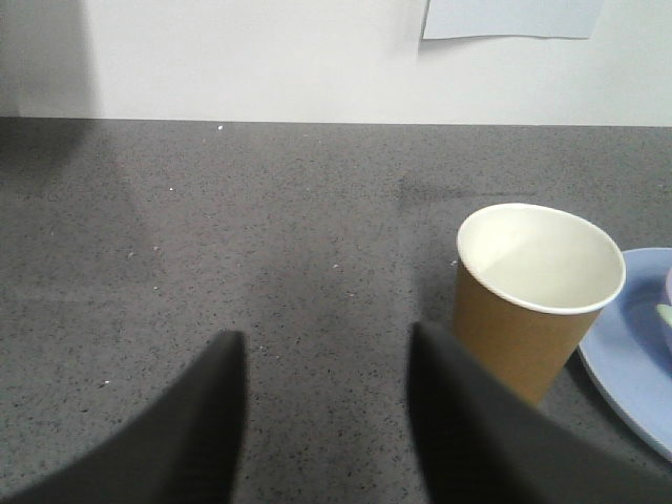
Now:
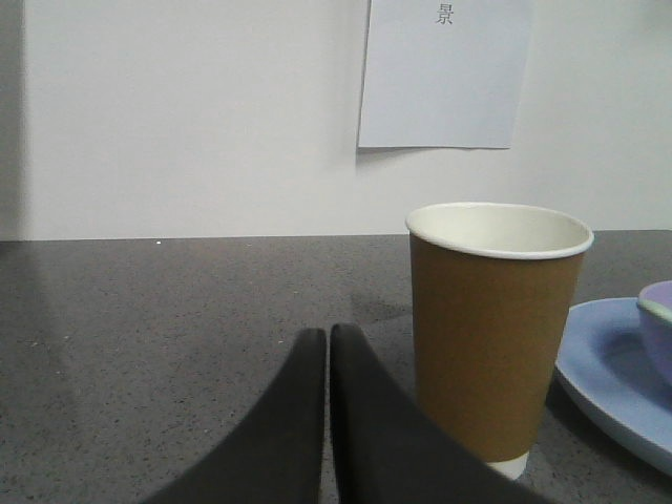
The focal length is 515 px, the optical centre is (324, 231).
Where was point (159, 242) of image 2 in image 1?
[220, 126]
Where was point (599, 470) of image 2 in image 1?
[587, 422]
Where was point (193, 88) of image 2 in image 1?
out of view
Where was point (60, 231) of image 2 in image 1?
[128, 110]
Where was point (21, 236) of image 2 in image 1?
[93, 114]
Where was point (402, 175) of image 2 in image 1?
[466, 65]
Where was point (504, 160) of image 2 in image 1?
[580, 51]
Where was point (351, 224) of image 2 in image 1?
[407, 113]
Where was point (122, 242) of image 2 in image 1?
[186, 125]
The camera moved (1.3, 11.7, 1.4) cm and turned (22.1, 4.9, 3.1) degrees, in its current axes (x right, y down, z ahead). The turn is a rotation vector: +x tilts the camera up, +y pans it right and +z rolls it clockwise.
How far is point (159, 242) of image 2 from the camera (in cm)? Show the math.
Same point in image 1: (220, 126)
Lens distortion: small
Without the rotation = (220, 126) rotated by (-22.1, -4.9, -3.1) degrees = (173, 334)
Parallax in y = 334 - 242 = 92 px
Pixels from centre = 334 - 231 = 103 px
Depth = (focal length × move down - pixels from centre × move ahead) / parallax = (515 × 11.7 - 103 × 1.4) / 92 = (6025.5 - 144.2) / 92 = 5881.3 / 92 = 63.9 cm
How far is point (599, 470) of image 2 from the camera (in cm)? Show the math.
Same point in image 1: (587, 422)
Lens distortion: small
Without the rotation = (587, 422) rotated by (-22.1, -4.9, -3.1) degrees = (609, 666)
Parallax in y = 666 - 470 = 196 px
Pixels from centre = 666 - 231 = 435 px
Depth = (focal length × move down - pixels from centre × move ahead) / parallax = (515 × 11.7 - 435 × 1.4) / 196 = (6025.5 - 609) / 196 = 5416.5 / 196 = 27.6 cm
